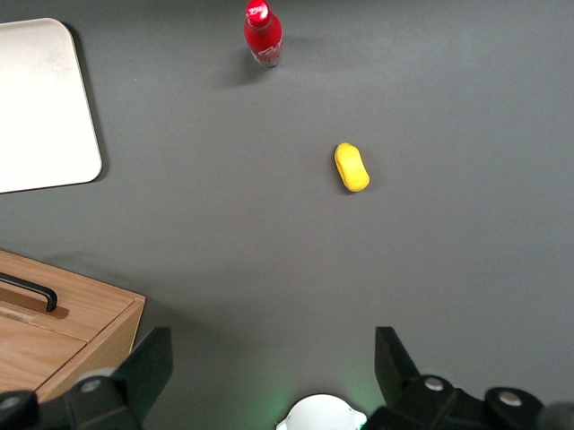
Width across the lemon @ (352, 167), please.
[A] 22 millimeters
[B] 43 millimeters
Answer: B
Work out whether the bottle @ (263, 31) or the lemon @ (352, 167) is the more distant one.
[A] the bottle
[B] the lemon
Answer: B
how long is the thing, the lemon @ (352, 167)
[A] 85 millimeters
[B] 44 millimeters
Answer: A
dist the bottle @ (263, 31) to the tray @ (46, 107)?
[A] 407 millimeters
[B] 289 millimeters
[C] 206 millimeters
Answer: A
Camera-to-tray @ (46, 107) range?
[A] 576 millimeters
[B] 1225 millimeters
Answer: A
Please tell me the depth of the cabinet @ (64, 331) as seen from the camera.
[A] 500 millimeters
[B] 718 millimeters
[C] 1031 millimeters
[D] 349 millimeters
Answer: A
